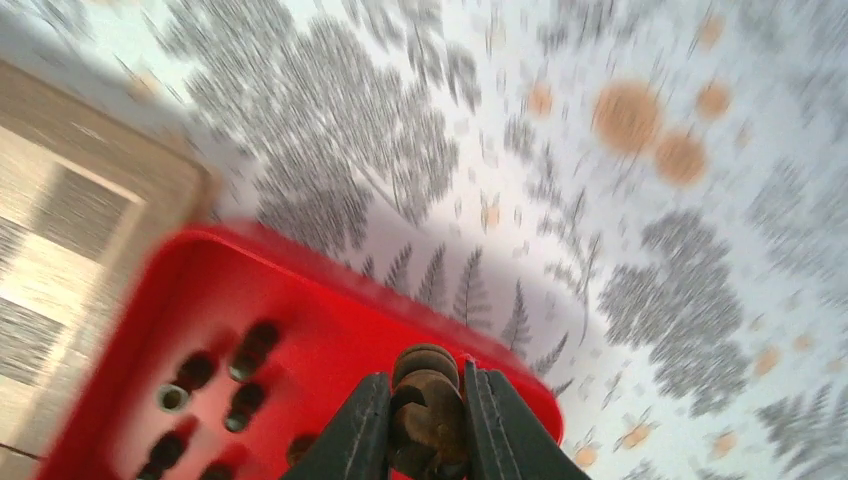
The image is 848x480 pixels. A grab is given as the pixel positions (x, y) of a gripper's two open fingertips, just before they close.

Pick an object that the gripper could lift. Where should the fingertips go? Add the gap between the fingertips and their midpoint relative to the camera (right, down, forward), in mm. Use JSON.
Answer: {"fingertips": [[209, 404], [280, 402]], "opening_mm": 34, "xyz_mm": [-89, 79, 211]}

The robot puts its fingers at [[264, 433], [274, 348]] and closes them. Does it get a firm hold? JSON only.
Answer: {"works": false, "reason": "finger_hits_object"}

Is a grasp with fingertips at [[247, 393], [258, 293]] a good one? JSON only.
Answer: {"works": true}

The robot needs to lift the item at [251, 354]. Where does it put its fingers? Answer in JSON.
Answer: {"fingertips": [[225, 336], [290, 353]]}

